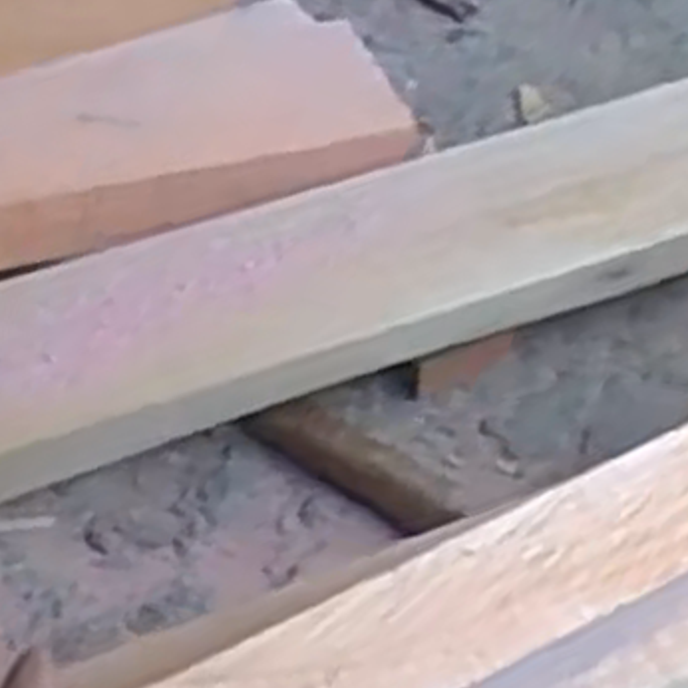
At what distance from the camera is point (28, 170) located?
3.128 feet

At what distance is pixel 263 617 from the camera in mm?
773

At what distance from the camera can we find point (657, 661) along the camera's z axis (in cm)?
78.1

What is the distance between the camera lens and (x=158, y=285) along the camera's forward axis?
93.8 cm

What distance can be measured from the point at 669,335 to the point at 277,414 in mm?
295

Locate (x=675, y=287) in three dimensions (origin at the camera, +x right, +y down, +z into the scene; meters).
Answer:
(0.218, -0.038, 1.063)

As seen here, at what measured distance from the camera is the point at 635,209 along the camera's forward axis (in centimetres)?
101.7

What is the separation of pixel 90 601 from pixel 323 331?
8.74 inches

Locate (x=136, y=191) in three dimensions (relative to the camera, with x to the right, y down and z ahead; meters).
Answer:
(-0.131, -0.096, 0.971)

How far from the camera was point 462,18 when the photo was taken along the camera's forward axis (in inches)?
49.91

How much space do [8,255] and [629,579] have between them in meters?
0.47

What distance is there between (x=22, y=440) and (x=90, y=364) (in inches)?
2.39

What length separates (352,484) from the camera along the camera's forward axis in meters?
0.97

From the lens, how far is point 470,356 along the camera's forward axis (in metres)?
1.04

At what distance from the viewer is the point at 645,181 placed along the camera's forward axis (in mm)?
1030

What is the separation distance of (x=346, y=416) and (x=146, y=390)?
170mm

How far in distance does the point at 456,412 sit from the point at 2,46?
440 millimetres

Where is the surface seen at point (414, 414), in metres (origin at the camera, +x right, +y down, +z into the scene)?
(0.045, 0.046, 1.032)
